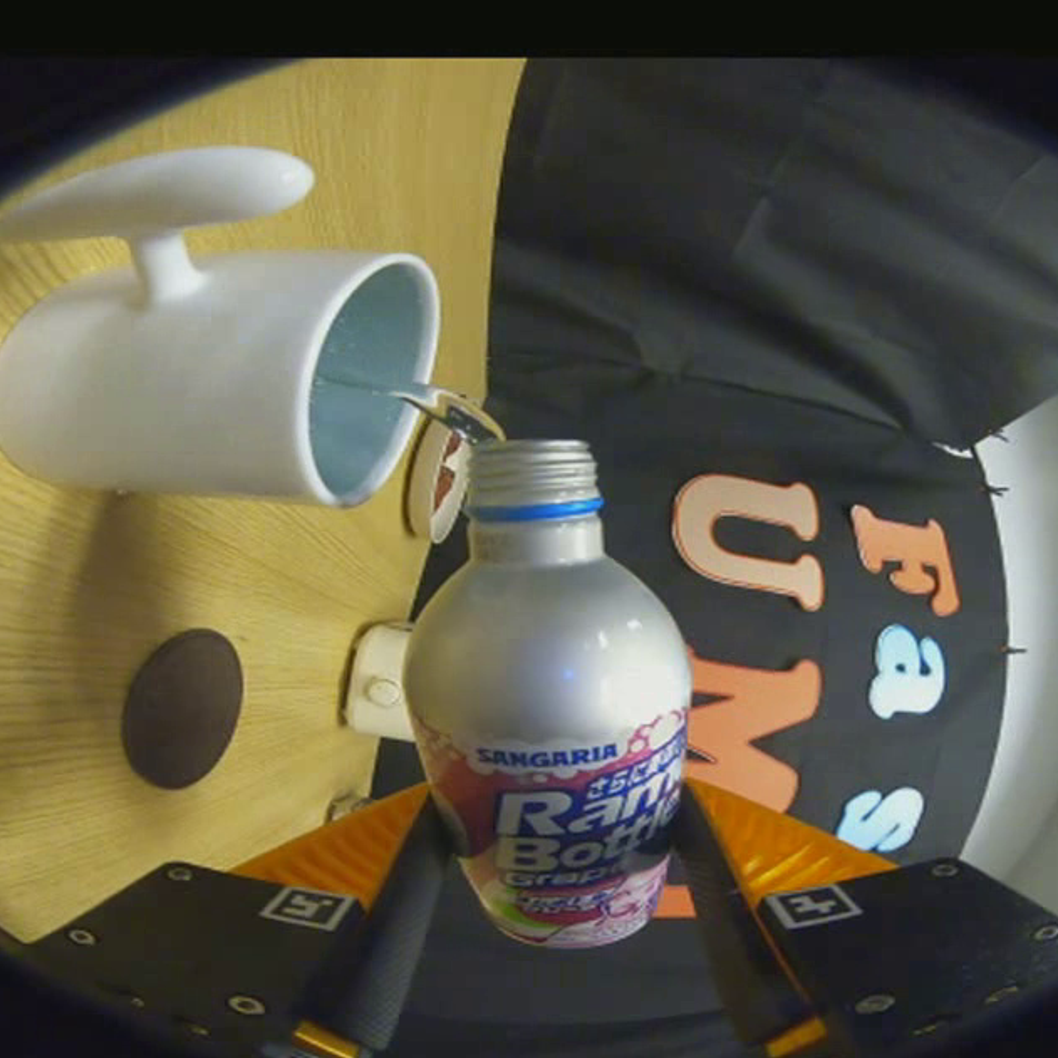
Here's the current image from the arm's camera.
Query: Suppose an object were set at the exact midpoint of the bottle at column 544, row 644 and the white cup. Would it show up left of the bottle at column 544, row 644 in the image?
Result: yes
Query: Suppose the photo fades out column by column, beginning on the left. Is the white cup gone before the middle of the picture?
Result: yes
